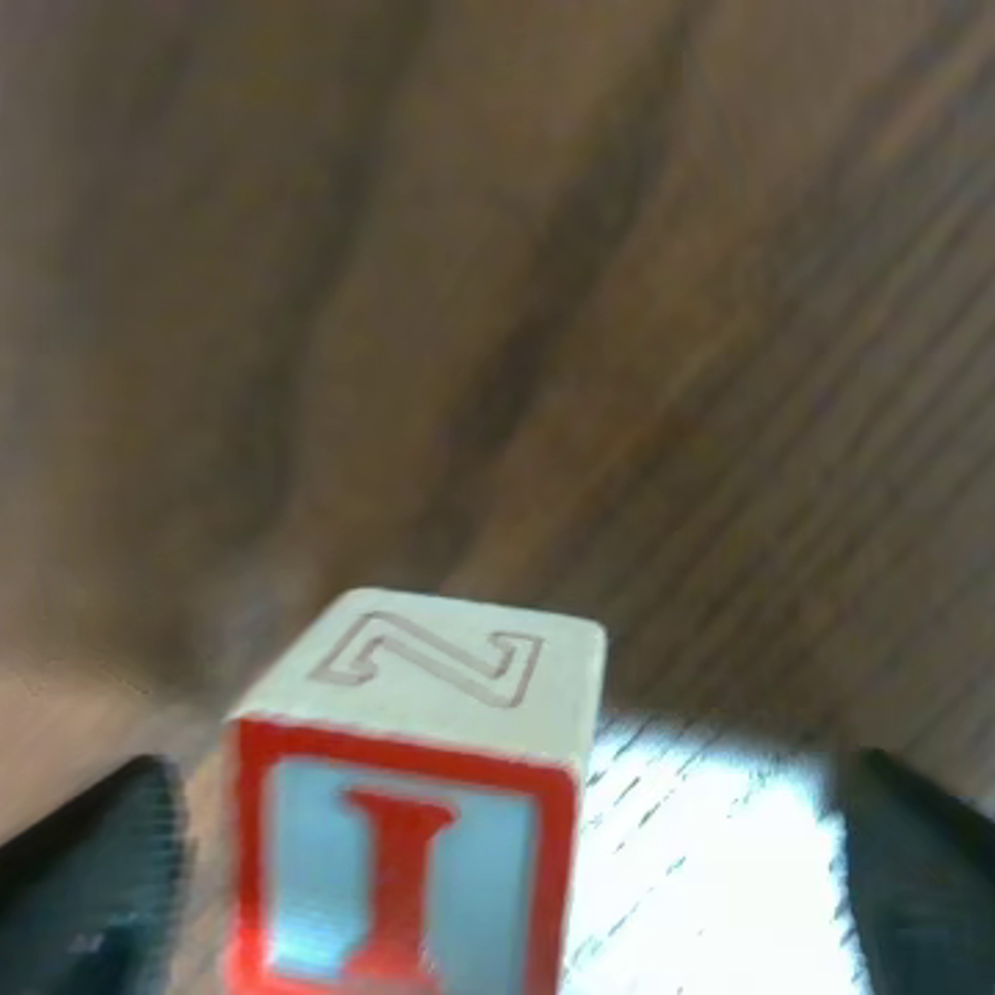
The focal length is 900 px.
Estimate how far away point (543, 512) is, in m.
0.10
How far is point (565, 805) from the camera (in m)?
0.07
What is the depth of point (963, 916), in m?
0.07
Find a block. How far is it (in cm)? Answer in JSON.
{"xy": [410, 728], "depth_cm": 7.2}
